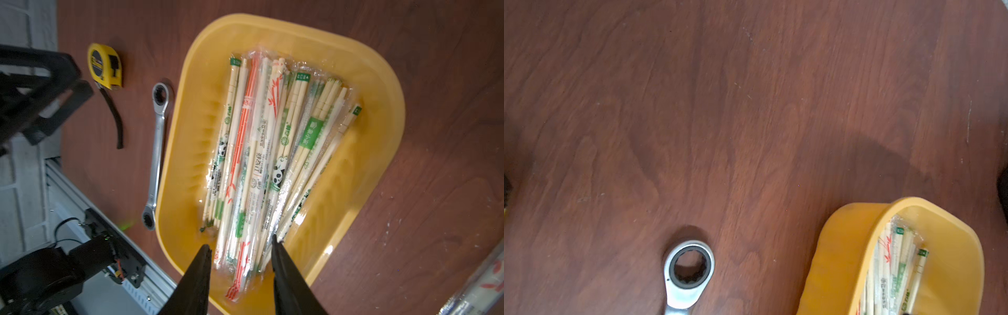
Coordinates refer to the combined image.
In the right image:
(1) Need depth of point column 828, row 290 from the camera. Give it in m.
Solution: The depth of point column 828, row 290 is 0.178 m.
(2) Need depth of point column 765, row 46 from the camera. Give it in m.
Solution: The depth of point column 765, row 46 is 0.203 m.
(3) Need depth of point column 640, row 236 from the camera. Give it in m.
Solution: The depth of point column 640, row 236 is 0.166 m.
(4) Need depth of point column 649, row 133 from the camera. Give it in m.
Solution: The depth of point column 649, row 133 is 0.170 m.
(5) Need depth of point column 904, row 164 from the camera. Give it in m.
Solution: The depth of point column 904, row 164 is 0.268 m.
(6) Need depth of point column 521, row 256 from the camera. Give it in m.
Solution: The depth of point column 521, row 256 is 0.143 m.
